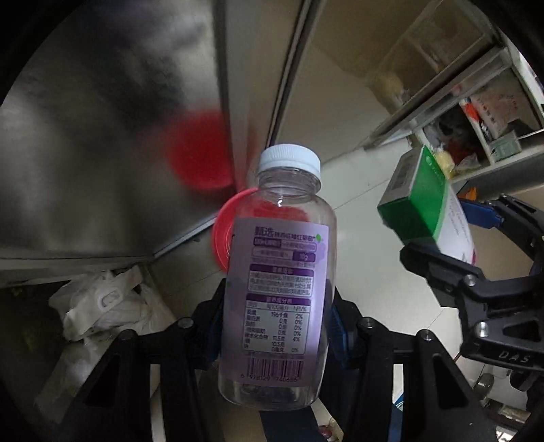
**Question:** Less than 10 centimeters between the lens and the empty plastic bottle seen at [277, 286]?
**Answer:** Yes

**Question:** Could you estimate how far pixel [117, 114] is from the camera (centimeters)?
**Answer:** 9.8

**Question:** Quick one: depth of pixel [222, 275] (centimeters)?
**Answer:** 60.1

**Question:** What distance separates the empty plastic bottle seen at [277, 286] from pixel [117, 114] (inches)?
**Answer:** 6.1

